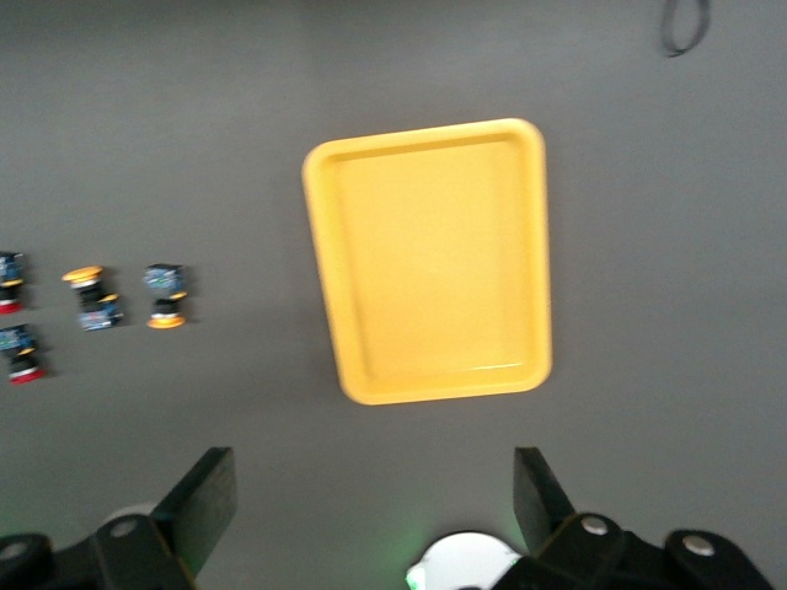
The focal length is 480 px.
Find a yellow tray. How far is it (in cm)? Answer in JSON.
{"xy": [429, 258], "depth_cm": 59.1}
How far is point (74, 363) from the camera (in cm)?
66.4
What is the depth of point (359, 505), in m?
0.714
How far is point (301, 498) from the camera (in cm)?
71.5
